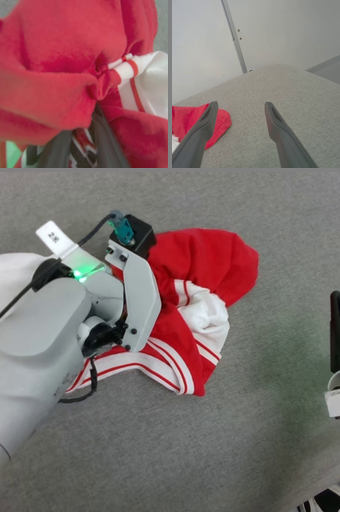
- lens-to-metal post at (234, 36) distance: 54 cm
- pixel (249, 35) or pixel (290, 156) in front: pixel (290, 156)
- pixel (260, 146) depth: 19 cm
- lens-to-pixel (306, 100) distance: 26 cm
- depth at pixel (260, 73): 40 cm
